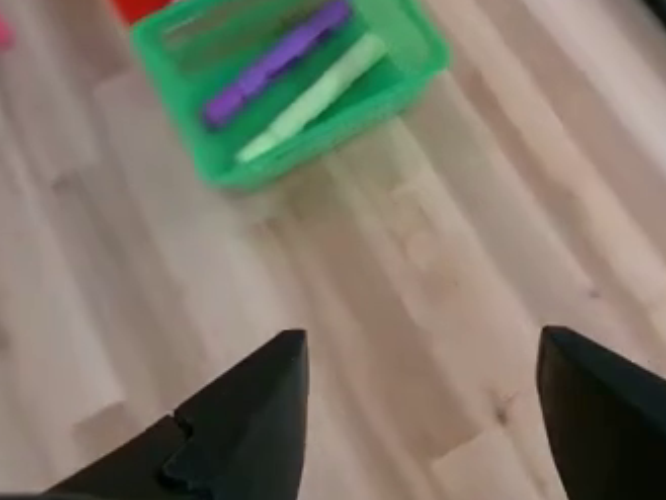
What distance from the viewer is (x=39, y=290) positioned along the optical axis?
15.55 inches

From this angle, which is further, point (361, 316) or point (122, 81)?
point (122, 81)

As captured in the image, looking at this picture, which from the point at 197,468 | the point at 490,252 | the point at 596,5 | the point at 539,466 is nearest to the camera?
the point at 197,468

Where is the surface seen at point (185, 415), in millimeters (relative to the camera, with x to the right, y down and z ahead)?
(-17, 19, 75)

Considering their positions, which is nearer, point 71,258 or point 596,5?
point 71,258

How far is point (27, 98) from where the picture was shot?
0.433 metres

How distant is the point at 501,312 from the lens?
0.373 meters

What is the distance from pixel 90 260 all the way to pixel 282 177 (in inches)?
4.92

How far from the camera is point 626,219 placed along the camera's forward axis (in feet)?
1.258

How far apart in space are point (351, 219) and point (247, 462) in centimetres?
32.8

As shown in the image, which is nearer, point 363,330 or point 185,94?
point 363,330

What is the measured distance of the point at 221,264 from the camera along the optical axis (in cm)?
39.2

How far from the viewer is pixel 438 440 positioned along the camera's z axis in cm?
35.5

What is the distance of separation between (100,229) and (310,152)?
0.137m

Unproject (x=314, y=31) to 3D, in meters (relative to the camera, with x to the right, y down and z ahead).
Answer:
(-0.011, -0.138, 0.412)

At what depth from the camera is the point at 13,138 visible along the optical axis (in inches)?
16.72

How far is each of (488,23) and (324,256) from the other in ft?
0.632

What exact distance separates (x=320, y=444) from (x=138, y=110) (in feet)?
0.780

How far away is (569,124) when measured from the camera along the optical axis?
1.324 ft

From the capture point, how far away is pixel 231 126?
16.12 inches

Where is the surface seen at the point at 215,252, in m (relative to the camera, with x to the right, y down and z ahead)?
(-0.069, 0.001, 0.395)

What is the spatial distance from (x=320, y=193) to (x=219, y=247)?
69mm

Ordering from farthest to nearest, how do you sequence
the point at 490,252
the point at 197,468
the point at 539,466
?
the point at 490,252 → the point at 539,466 → the point at 197,468
